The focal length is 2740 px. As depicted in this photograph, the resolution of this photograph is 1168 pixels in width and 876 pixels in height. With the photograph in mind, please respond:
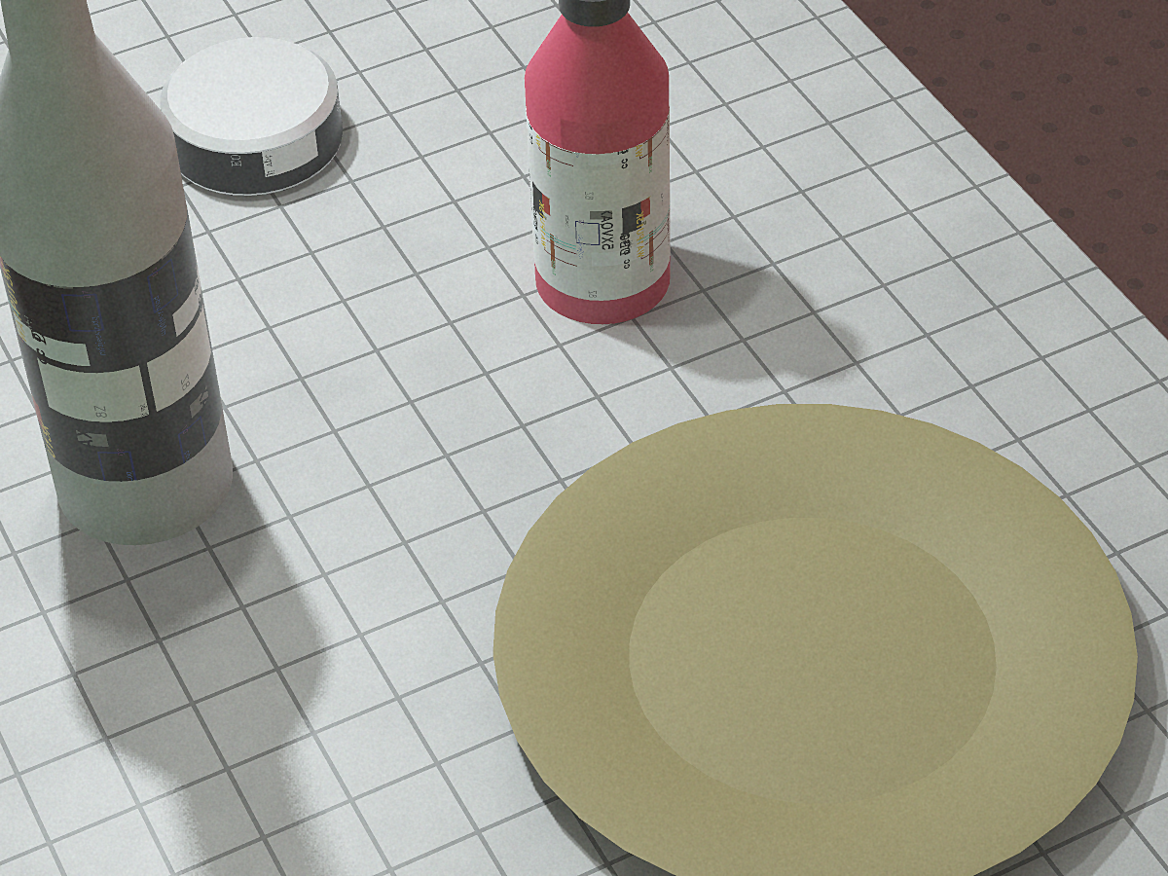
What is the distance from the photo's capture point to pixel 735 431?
1.171 meters

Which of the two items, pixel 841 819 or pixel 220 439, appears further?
pixel 220 439

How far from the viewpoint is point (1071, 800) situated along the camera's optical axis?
1.032m

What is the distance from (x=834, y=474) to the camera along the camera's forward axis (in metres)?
1.159

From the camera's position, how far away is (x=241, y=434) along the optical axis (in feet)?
3.932

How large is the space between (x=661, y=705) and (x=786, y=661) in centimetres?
5.5

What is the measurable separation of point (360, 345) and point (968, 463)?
28.0 cm

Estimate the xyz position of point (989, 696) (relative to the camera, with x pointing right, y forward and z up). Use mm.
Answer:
(160, 1083, -102)

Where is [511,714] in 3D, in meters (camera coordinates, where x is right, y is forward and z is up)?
(-0.028, 1.067, -0.108)

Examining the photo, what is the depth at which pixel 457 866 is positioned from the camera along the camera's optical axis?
103.9 cm

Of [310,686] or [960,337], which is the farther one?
[960,337]

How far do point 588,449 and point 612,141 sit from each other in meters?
0.133

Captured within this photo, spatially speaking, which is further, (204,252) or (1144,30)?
(1144,30)

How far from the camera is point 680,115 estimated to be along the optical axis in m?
1.339

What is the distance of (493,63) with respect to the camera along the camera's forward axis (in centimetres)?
137.0

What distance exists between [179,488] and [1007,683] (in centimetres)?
34.9

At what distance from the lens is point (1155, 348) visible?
4.001 ft
